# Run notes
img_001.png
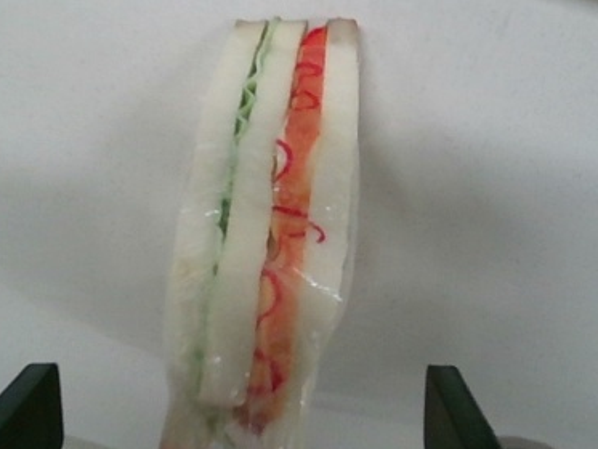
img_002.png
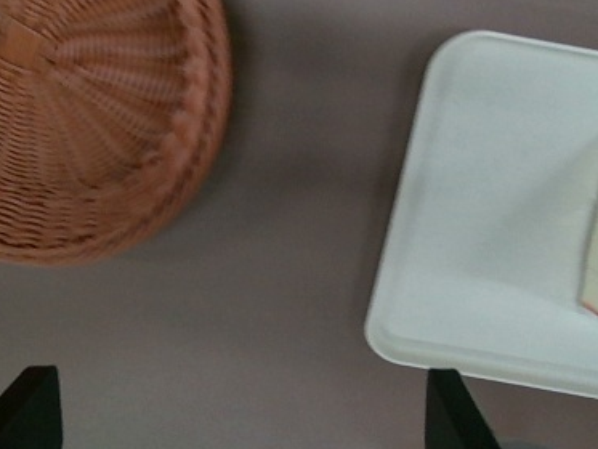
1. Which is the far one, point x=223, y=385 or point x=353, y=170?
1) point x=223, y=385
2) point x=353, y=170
1
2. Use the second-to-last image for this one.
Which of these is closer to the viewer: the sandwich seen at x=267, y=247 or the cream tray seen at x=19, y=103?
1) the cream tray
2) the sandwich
2
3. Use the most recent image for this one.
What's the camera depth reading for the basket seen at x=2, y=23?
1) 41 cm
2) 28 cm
1
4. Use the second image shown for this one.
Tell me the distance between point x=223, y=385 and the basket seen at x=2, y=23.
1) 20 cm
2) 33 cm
2
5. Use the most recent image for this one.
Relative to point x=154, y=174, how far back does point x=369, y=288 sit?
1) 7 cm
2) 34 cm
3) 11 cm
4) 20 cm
1
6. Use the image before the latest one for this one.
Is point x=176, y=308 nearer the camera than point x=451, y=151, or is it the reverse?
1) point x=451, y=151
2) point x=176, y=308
2
